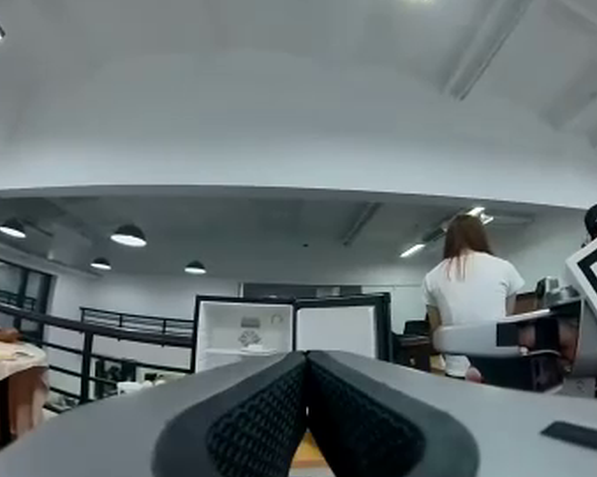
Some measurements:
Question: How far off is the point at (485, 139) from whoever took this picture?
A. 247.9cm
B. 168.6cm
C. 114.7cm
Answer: A. 247.9cm

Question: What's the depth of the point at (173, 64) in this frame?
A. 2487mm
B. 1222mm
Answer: A. 2487mm

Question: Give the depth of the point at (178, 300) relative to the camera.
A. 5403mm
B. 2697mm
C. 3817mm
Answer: A. 5403mm

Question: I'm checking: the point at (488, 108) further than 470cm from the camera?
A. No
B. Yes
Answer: A. No

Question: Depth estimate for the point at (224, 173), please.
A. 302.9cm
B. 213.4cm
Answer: B. 213.4cm

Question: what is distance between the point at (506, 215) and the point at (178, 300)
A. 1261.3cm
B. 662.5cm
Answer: B. 662.5cm

